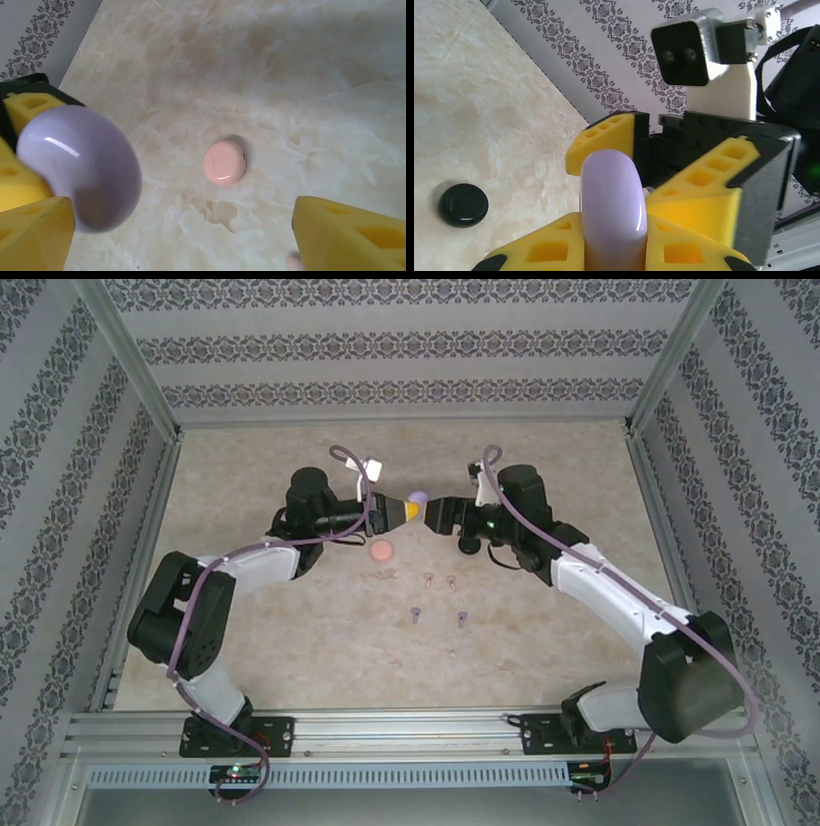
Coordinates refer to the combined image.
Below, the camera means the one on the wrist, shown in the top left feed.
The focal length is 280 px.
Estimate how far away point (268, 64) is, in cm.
33.5
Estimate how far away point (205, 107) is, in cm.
36.8
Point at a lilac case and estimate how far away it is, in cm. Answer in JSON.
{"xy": [83, 166], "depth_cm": 8.7}
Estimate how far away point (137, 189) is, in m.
0.097
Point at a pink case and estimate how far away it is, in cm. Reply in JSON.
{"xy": [225, 161], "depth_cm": 29.9}
